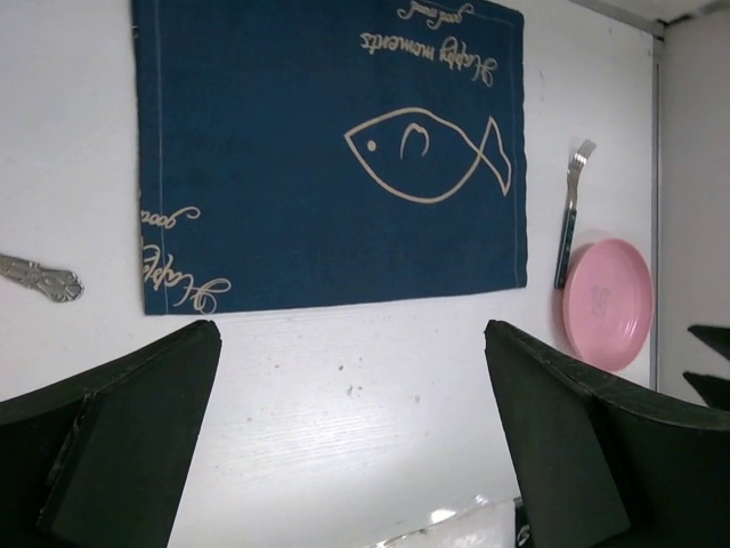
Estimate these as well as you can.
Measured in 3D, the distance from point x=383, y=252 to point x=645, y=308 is 477 mm.
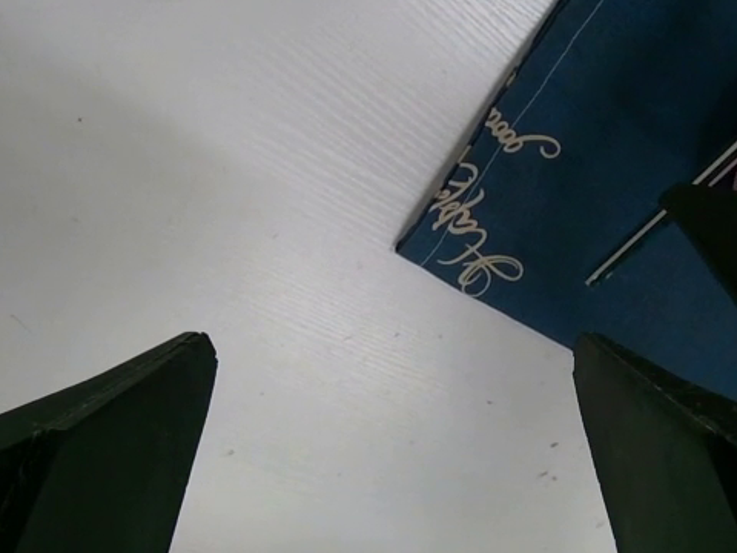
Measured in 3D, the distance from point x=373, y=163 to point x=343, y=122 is 26 mm.
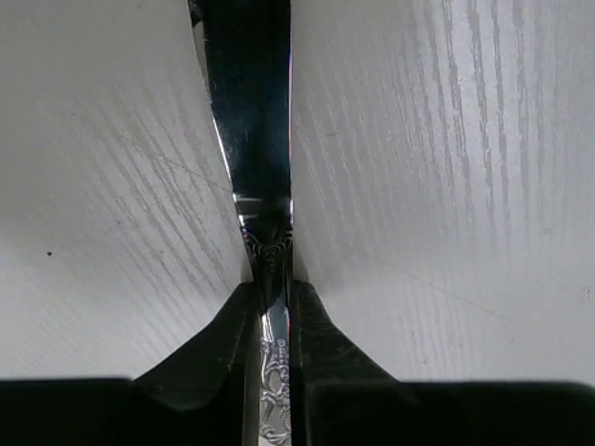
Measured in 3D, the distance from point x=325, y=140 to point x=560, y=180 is 60 mm.
